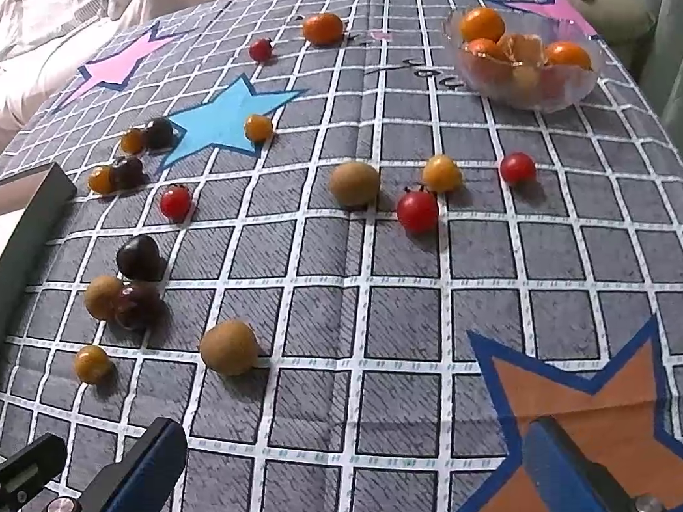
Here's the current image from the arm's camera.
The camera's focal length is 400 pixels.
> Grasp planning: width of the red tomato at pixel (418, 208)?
roughly 2.1 centimeters
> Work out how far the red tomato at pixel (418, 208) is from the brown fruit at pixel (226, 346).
roughly 11.4 centimeters
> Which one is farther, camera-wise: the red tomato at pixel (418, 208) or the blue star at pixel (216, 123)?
the blue star
